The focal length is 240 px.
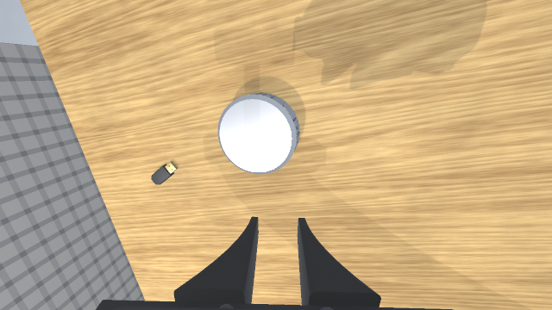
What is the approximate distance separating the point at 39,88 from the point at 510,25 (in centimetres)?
75.9

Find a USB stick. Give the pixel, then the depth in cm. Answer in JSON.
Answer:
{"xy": [164, 173], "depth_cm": 32.1}

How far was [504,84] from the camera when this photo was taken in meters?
0.219

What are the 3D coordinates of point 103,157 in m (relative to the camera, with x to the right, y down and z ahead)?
(-0.244, 0.003, 0.347)

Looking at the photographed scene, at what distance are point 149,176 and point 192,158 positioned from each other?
0.077m

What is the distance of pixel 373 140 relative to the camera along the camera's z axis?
0.259 m

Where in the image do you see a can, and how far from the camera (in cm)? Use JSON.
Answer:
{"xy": [259, 133], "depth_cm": 24.7}

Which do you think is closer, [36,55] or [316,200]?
[316,200]

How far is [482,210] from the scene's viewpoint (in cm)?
25.6

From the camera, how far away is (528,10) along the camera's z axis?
0.200m

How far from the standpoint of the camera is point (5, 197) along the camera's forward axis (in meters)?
0.443

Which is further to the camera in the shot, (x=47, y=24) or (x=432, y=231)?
(x=47, y=24)

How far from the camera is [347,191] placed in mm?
283

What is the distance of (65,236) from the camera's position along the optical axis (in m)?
0.528

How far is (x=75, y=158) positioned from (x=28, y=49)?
239 millimetres

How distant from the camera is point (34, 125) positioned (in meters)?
0.498

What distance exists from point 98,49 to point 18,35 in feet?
4.562

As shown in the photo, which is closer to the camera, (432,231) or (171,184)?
(432,231)

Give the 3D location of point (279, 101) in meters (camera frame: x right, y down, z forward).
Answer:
(0.004, -0.055, 0.247)
